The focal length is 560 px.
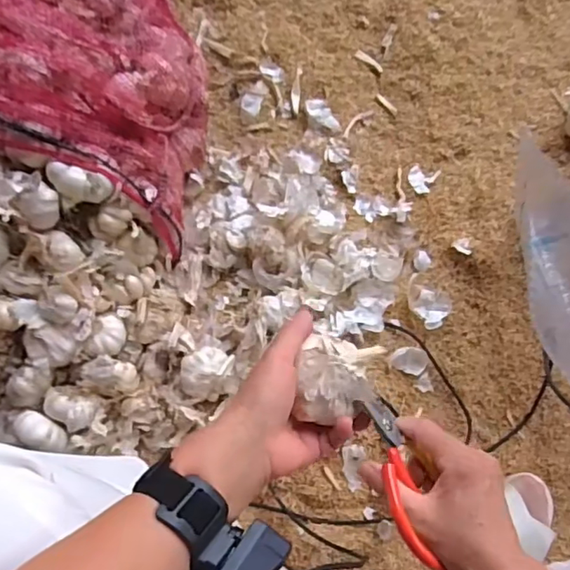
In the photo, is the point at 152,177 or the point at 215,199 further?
the point at 215,199

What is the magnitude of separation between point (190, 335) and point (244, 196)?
0.20 m

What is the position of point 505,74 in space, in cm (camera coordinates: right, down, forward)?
(30.7, -28.3, 79.9)

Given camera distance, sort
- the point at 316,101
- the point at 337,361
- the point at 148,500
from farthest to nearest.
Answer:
1. the point at 316,101
2. the point at 337,361
3. the point at 148,500

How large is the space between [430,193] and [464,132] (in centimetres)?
10.0

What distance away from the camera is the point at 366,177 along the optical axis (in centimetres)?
77.5

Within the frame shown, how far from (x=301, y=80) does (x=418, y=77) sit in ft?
0.53

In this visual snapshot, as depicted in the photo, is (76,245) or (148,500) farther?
(76,245)

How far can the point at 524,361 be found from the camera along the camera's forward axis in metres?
0.68

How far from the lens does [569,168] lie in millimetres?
736

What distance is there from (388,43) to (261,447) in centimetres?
64.8

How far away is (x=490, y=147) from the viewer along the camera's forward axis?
0.77 meters

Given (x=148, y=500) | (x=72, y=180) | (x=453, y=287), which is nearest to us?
(x=148, y=500)

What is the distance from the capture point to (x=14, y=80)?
2.196 ft

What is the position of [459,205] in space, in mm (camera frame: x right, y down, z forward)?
(234, -101, 746)

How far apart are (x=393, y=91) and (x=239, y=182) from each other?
0.818ft

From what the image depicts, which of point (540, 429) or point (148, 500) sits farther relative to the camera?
point (540, 429)

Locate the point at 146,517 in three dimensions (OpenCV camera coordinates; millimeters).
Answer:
(-80, 135, 314)

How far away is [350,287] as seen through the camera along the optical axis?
0.69 metres

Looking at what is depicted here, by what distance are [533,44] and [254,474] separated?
73.3 centimetres

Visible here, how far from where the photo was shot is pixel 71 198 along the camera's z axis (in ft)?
2.13

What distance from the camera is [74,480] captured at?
15.25 inches

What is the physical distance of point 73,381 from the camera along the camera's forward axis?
0.69m
